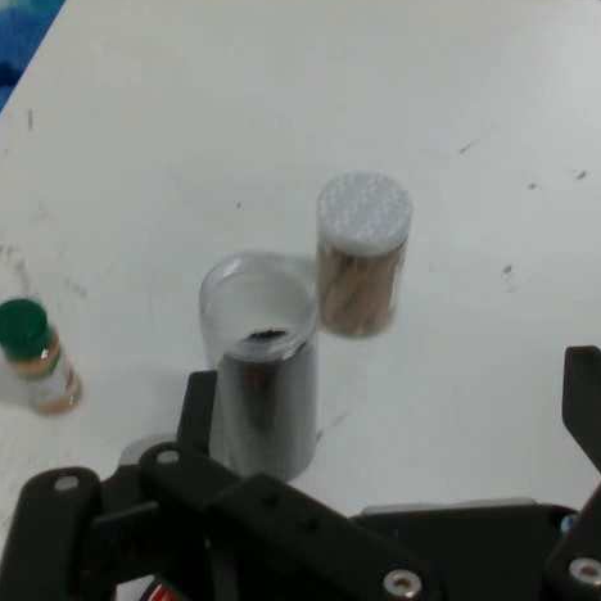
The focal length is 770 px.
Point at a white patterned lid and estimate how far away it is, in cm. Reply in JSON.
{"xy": [365, 208], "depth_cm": 51.4}
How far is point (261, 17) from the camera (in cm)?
84.3
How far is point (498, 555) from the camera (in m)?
0.107
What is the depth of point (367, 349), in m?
0.585
